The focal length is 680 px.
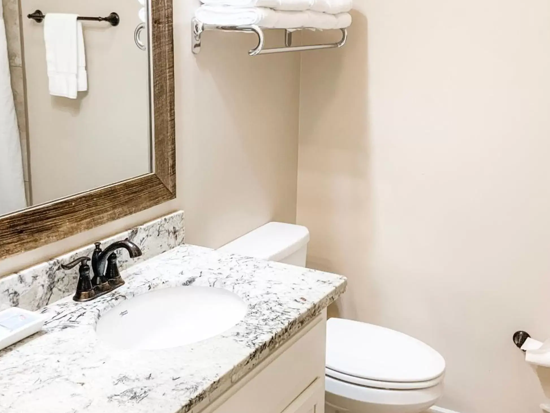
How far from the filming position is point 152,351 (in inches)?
49.3

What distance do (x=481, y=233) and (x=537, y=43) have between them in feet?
2.07

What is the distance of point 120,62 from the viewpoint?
1659 millimetres

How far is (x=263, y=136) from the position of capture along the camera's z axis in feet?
7.51

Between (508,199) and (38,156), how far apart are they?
1484 mm

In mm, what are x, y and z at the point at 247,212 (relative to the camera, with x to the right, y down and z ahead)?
(-91, 20, 2262)

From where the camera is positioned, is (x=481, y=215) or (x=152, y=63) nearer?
(x=152, y=63)

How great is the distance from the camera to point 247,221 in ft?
7.45

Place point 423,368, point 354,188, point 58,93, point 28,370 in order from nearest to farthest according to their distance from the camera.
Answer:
point 28,370, point 58,93, point 423,368, point 354,188

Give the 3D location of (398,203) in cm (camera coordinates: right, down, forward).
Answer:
(43, -1, 242)

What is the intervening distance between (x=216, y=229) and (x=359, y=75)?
30.1 inches

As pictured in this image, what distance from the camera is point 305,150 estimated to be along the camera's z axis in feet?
8.38

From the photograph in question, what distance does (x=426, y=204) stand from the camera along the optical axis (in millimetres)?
2365

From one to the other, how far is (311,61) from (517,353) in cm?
122

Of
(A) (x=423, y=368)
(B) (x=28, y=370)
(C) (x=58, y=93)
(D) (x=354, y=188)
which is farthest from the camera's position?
(D) (x=354, y=188)

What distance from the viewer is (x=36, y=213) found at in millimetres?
1438

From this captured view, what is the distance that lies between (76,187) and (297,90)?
114cm

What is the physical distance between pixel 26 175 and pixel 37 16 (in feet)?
1.10

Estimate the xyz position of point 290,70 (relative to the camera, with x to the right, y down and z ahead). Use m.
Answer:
(0.06, -0.49, 2.41)

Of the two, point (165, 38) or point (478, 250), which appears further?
point (478, 250)

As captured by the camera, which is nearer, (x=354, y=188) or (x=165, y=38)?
(x=165, y=38)

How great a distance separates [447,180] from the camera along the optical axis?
2311 millimetres

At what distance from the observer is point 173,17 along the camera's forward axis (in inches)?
69.3
